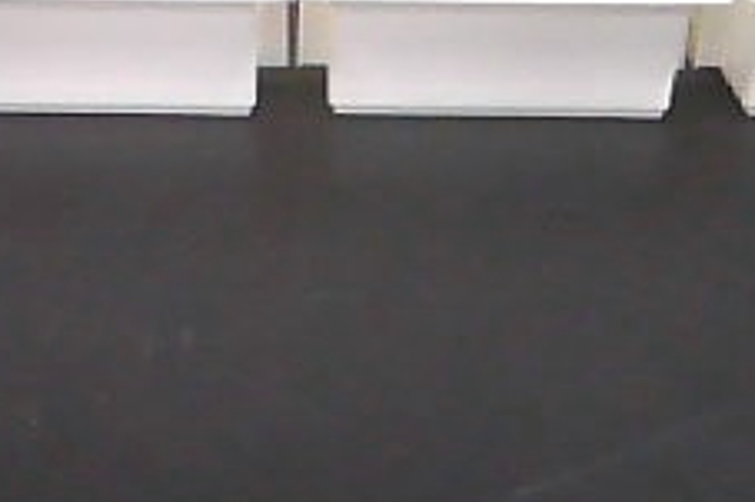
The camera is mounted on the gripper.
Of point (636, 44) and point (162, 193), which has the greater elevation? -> It's point (636, 44).
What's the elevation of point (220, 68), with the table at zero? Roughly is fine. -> It's 2 centimeters up.
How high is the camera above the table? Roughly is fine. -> The camera is at 24 centimeters.
